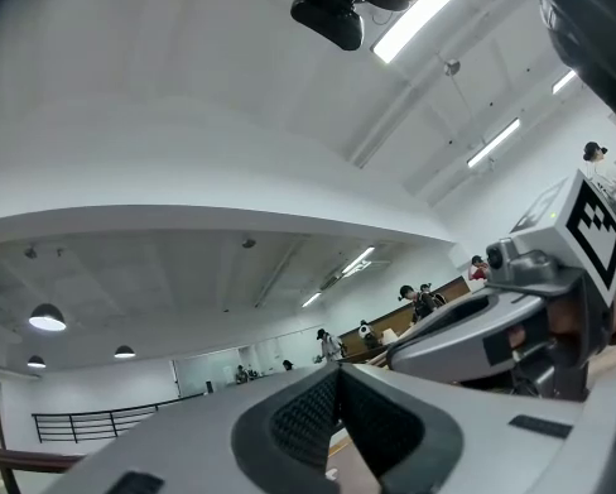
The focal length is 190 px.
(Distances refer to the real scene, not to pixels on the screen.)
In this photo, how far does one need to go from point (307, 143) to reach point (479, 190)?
3.900 metres

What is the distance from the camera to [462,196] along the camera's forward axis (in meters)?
3.579

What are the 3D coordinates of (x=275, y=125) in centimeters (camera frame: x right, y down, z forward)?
(-44.1, -158.1, 231.8)

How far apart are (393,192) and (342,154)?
1.093 meters

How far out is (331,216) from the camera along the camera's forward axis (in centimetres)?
175.4

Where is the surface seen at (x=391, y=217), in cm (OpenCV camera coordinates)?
(114.5, -42.2, 246.8)

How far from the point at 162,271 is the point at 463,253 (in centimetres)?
638.7

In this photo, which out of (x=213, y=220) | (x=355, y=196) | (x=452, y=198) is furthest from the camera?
(x=452, y=198)

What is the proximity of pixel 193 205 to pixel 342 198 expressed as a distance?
1474mm

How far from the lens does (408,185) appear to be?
12.894ft

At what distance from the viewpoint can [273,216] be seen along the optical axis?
1.464 meters

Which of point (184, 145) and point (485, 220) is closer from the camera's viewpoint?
point (184, 145)

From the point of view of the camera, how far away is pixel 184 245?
303.0 cm

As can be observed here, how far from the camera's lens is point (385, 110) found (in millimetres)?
2424

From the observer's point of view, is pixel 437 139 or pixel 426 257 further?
pixel 426 257

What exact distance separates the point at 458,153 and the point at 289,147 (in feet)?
12.669

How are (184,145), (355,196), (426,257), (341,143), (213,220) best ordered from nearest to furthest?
(213,220)
(184,145)
(355,196)
(341,143)
(426,257)

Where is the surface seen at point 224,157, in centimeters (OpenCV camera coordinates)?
(-73.5, -78.6, 156.7)

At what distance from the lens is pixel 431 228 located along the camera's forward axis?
322.0 centimetres

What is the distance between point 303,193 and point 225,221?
0.768 metres

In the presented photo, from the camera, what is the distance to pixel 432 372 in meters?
0.086

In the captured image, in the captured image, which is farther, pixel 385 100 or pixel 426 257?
pixel 426 257

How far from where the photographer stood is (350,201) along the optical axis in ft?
6.939
